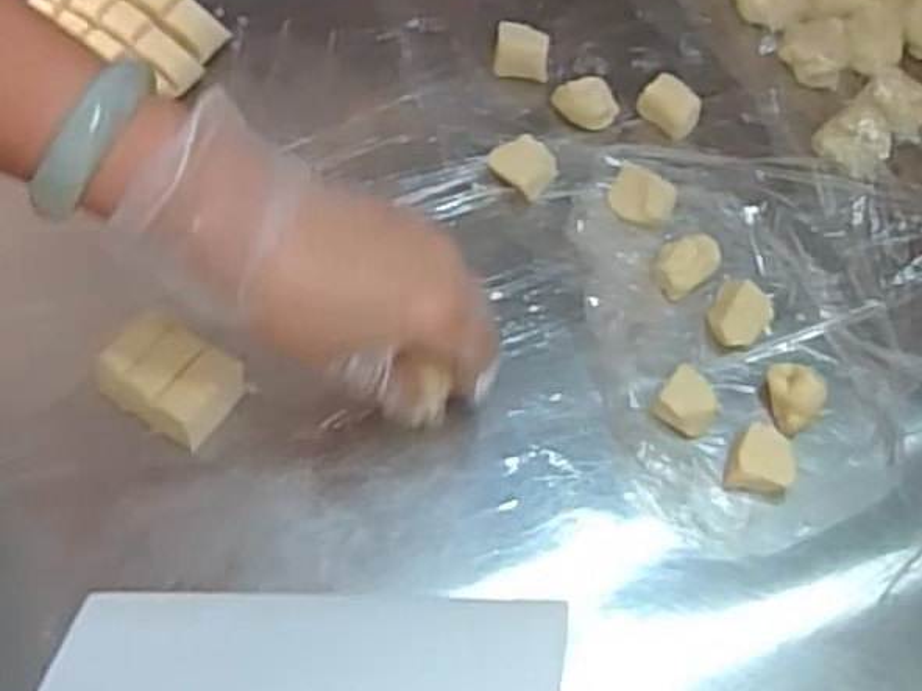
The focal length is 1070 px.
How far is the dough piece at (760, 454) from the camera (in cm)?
48.3
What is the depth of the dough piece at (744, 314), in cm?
50.9
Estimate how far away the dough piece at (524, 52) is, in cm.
57.5
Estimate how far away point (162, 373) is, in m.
0.472
